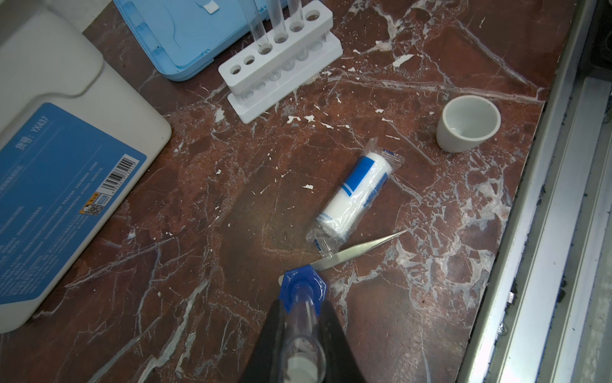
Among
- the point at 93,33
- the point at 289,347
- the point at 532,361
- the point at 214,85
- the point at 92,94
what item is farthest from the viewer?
the point at 93,33

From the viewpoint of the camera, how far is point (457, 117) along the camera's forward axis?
0.21 meters

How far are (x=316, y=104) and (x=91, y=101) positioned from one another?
8.72 inches

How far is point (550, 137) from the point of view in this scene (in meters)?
0.21

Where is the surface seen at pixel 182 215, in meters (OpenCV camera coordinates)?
(-0.144, 0.028, 0.253)

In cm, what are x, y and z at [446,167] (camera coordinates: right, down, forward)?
(14.4, -2.2, 21.9)

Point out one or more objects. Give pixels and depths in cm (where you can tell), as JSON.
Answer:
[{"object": "clear cylinder", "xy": [302, 326]}, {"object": "metal tweezers", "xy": [361, 246], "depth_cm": 20.7}, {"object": "bandage roll", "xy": [355, 195], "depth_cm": 19.4}]

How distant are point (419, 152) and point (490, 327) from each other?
156mm

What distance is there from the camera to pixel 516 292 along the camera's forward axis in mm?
179

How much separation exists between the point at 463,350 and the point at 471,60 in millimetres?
282

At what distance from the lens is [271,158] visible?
0.839 feet

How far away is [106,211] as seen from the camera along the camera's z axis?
9.98 inches

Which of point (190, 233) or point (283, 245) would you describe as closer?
point (283, 245)

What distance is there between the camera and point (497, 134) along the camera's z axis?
22.1cm

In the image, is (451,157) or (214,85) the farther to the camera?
(214,85)

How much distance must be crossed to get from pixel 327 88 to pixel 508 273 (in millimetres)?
253

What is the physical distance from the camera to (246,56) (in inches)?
9.63

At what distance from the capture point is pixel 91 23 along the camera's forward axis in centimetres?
40.5
